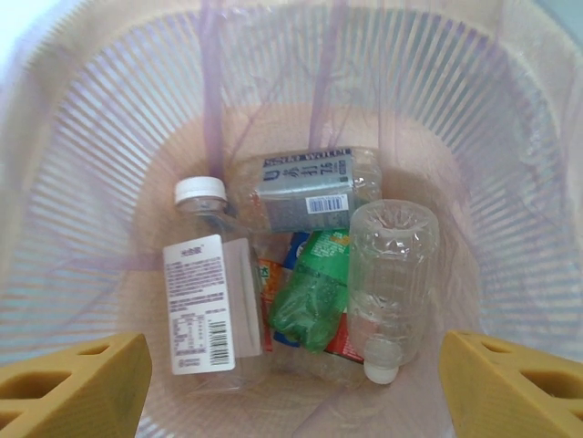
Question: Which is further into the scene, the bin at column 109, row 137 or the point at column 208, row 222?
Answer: the point at column 208, row 222

